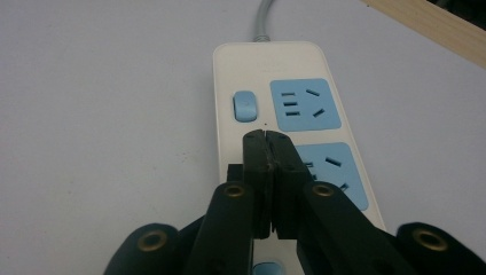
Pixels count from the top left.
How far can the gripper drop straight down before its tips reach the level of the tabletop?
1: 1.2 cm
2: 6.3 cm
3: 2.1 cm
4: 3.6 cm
4
